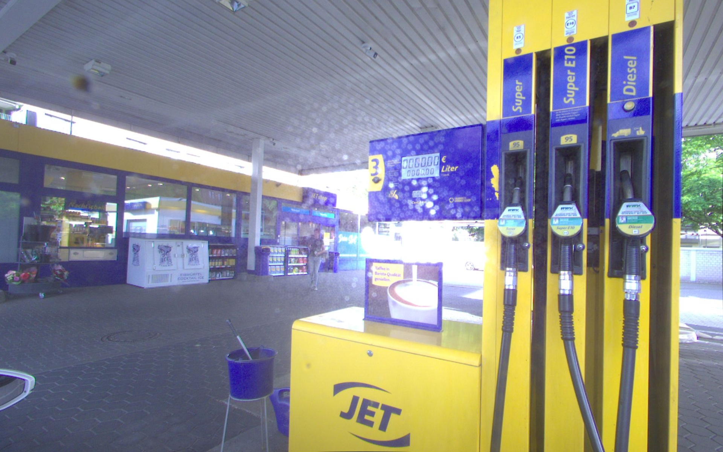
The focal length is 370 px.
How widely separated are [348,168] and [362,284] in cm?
549

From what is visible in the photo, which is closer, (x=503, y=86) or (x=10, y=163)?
(x=503, y=86)

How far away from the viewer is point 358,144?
4.69ft

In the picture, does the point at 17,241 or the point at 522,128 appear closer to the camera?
the point at 522,128

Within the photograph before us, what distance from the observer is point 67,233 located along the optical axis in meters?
11.6

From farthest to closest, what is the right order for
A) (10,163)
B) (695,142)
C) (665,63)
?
(10,163) → (665,63) → (695,142)

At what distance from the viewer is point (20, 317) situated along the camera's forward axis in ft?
19.6

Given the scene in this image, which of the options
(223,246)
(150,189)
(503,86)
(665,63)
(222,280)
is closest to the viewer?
(665,63)

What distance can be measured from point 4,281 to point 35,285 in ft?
4.05

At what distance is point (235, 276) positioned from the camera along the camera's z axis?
12089 millimetres

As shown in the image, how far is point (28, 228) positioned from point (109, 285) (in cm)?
226

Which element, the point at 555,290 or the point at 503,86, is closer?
the point at 503,86

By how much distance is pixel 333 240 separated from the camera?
17.6 meters

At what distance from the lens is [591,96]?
4.05 ft

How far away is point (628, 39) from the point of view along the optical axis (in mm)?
1027

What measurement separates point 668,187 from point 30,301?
933cm

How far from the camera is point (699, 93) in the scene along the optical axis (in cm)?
110

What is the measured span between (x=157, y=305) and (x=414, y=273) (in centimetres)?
1417

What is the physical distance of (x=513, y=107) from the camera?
116 centimetres

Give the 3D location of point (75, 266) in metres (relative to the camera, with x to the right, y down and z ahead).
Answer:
(-6.91, 0.77, 8.91)

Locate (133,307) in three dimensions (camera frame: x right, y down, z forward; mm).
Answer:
(-4484, 1404, 7262)

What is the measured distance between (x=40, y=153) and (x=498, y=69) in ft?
34.3

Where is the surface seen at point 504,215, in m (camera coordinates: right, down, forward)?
(0.44, -0.05, 1.14)
